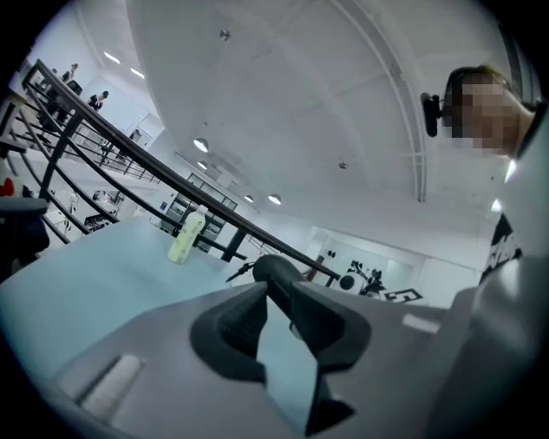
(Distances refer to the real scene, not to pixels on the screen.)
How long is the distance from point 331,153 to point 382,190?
73.14 inches

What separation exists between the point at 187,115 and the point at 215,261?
17.946 feet

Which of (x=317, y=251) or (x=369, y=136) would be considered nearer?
(x=369, y=136)

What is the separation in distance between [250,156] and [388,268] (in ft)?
22.09

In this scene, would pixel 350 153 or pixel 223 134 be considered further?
pixel 223 134

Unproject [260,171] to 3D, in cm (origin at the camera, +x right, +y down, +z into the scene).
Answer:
(-61.5, -211.7, 551.2)

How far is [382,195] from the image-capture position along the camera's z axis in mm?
3087

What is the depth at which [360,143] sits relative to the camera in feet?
7.61

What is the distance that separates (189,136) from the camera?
464.7 centimetres

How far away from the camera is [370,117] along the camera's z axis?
66.14 inches

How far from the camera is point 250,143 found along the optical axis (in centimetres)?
418.1

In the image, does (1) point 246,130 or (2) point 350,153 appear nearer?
(2) point 350,153

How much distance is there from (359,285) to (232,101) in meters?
4.66

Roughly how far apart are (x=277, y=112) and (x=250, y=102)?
2.531 ft

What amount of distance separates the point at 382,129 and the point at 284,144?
2634 millimetres

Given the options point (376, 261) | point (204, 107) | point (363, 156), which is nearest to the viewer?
point (363, 156)

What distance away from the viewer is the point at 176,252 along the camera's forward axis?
38.7cm

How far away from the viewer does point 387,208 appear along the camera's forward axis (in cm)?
286.4

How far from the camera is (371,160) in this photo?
249.4 centimetres

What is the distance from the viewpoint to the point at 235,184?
6.86 m

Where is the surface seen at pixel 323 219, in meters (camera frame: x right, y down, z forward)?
(1.668, 0.017, 4.306)

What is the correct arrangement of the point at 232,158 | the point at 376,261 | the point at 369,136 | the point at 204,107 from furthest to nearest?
the point at 232,158 > the point at 376,261 > the point at 204,107 > the point at 369,136

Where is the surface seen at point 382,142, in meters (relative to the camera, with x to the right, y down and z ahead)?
(2.214, -1.583, 1.955)
